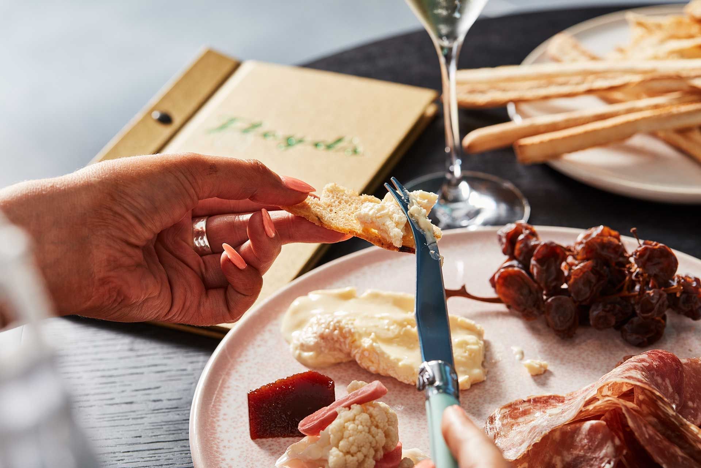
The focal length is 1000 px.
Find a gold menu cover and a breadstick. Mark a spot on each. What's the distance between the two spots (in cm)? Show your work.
Gold menu cover: at (298, 132), depth ~ 64.8 cm
Breadstick: at (568, 90), depth ~ 61.2 cm
Gap in the image plane ~ 16.9 cm
Depth gap = 64.8 - 61.2 = 3.6 cm
Straight-line distance = sqrt(gap in the image plane**2 + depth gap**2) = sqrt(16.9**2 + 3.6**2) = 17.3 cm
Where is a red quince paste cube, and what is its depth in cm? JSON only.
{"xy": [287, 404], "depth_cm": 42.3}
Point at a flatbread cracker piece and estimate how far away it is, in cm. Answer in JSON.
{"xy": [344, 215], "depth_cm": 45.1}
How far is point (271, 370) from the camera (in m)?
0.460
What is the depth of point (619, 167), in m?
0.581
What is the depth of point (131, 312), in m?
0.455
